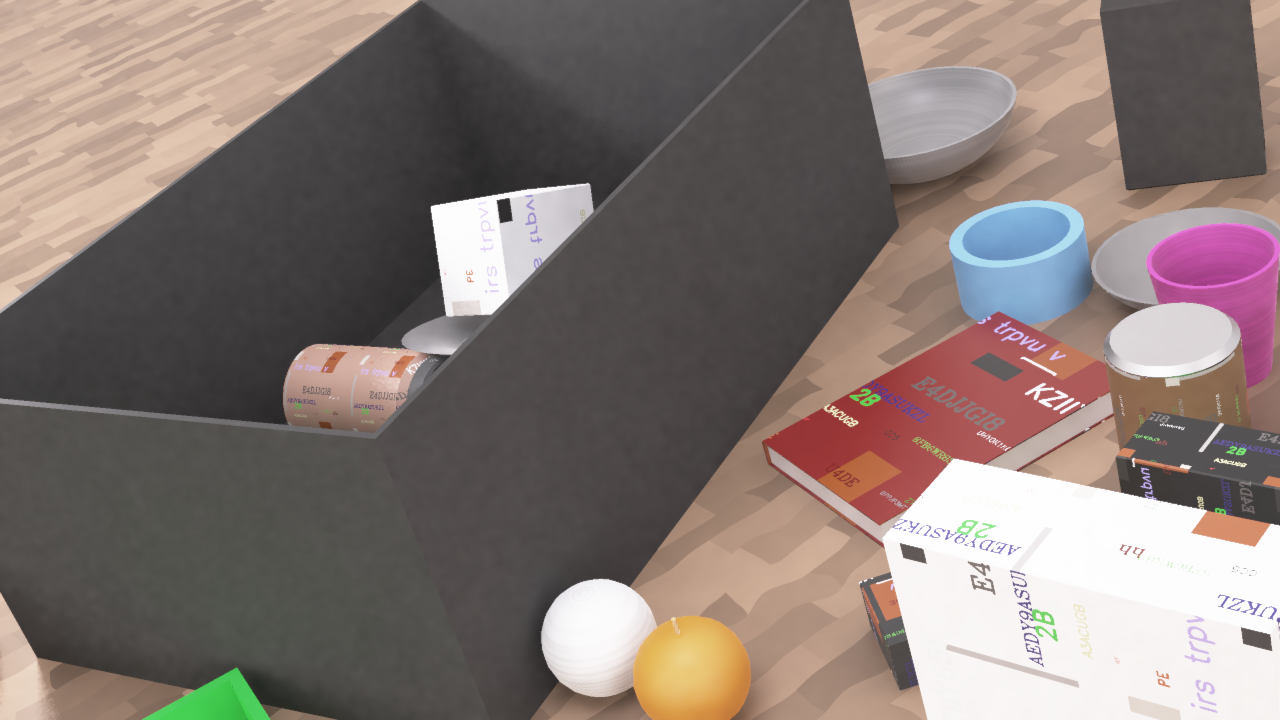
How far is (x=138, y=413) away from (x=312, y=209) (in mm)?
452

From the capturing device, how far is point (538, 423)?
3.405ft

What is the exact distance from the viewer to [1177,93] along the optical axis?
1.335 m

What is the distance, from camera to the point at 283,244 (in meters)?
1.416

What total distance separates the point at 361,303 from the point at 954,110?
53.2 centimetres

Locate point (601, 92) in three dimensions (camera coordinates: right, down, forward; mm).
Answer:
(-32, -222, 1503)

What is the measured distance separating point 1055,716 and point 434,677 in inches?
15.78

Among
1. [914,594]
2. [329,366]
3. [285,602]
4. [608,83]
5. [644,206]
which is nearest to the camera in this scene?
[914,594]

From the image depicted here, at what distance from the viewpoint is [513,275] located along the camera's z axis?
4.389ft

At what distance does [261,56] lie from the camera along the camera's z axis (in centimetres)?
228.4

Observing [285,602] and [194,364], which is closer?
[285,602]

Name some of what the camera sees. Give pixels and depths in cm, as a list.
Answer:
- ball (596, 636): 100.5 cm
- box (502, 242): 132.8 cm

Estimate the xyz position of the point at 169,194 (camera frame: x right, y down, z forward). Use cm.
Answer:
(-34.2, -12.0, 131.5)

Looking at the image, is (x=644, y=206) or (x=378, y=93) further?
(x=378, y=93)

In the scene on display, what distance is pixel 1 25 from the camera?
2780mm

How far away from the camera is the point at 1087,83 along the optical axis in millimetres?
1571

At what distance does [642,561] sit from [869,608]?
18.4 cm

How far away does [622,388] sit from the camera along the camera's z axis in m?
1.111
